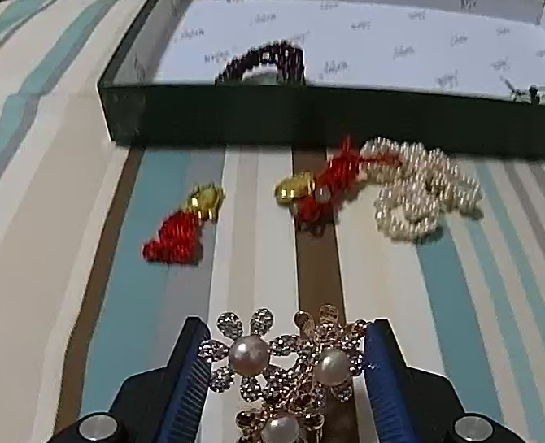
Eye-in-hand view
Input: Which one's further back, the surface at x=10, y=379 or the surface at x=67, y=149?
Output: The surface at x=67, y=149
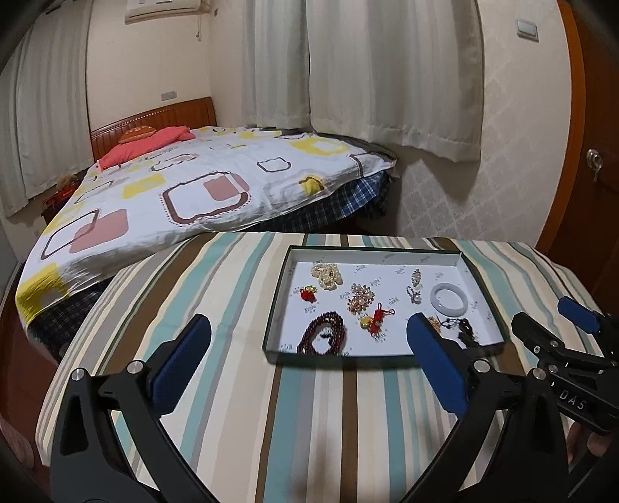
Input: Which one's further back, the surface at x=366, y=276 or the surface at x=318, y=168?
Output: The surface at x=318, y=168
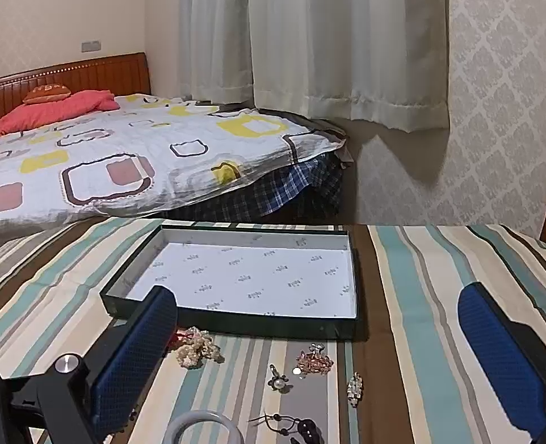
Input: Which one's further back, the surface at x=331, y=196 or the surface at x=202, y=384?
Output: The surface at x=331, y=196
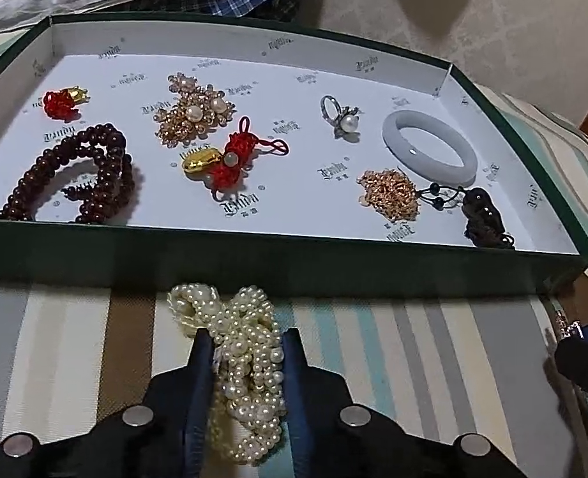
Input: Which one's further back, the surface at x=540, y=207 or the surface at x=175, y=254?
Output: The surface at x=540, y=207
